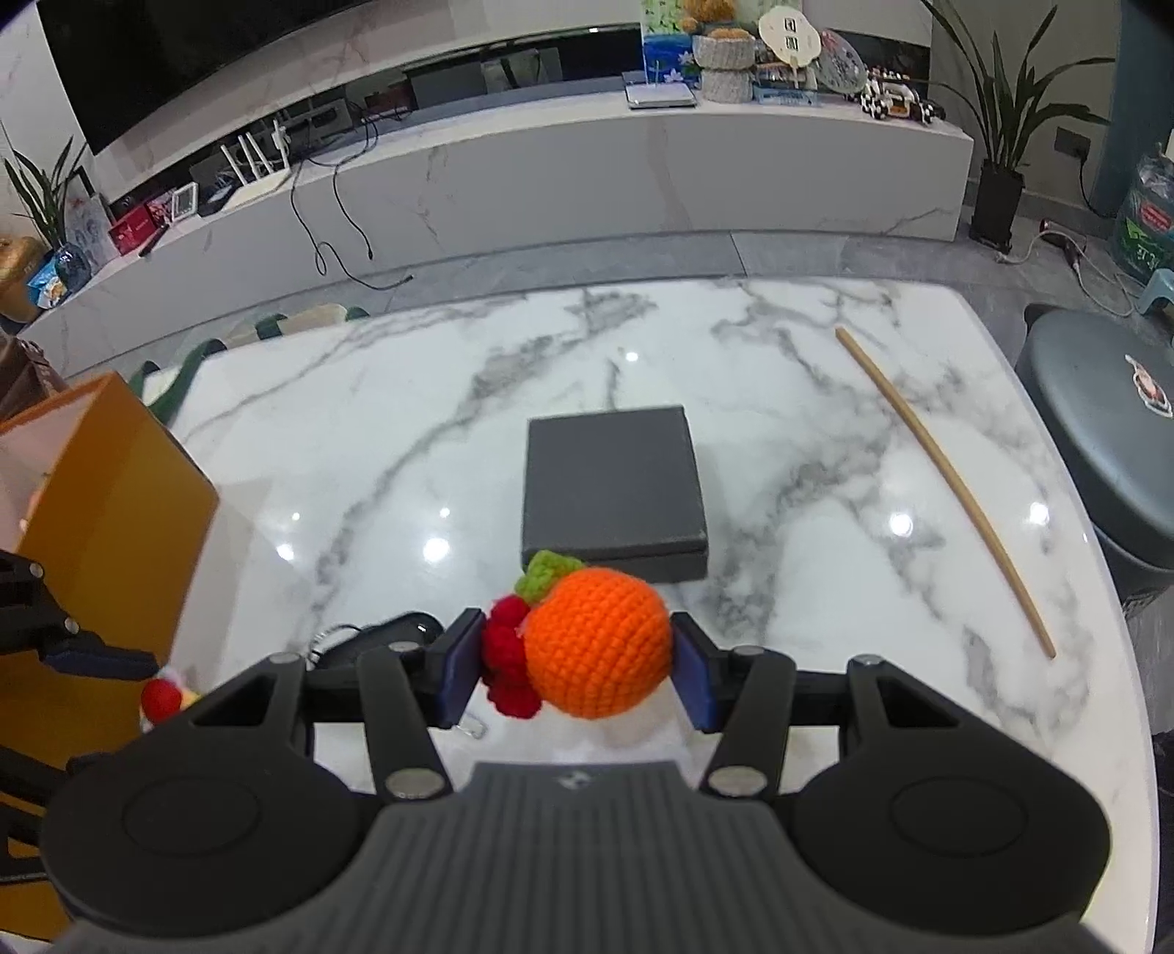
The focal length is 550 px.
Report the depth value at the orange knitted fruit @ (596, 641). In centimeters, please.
11.8
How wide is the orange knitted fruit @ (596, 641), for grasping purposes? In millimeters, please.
34
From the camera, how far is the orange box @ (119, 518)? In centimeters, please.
21.6
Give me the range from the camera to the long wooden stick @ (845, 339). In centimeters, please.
30.1
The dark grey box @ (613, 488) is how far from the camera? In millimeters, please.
223
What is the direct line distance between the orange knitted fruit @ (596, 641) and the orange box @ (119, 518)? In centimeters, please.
26.5
